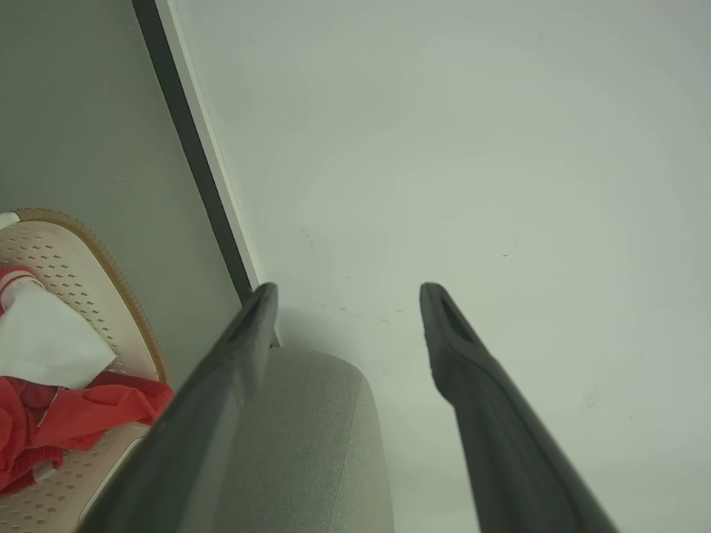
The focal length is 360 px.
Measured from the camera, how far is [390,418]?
3.332ft

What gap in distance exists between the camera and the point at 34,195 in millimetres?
409

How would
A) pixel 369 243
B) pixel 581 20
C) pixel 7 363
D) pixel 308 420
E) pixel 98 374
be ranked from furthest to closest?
pixel 369 243
pixel 308 420
pixel 581 20
pixel 98 374
pixel 7 363

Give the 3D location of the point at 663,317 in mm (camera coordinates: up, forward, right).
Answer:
(-101, 692, 614)

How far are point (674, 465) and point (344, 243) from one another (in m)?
1.11

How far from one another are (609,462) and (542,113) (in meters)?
0.98

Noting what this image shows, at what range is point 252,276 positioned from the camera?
0.78 metres

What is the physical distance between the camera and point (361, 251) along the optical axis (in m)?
0.73

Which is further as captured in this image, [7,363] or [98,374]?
[98,374]

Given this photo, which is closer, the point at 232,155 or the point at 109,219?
the point at 109,219

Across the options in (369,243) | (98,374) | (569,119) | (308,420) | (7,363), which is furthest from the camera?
(369,243)

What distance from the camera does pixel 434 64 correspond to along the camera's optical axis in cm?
53.7

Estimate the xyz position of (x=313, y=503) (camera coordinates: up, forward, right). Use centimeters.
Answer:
(-36.5, 52.2, -6.3)

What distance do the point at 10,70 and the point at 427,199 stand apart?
59.7 centimetres

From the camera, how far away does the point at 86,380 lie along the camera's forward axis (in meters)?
0.39

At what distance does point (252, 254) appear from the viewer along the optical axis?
2.508 feet

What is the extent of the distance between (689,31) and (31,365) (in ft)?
2.93

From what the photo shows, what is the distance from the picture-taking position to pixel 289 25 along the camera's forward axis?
53.1 cm

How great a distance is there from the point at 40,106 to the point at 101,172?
10.6cm

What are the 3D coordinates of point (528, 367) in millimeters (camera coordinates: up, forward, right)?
(-239, 828, 409)

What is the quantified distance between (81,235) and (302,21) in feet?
1.39

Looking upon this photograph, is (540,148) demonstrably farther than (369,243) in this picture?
No

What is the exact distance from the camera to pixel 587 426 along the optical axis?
2.928ft
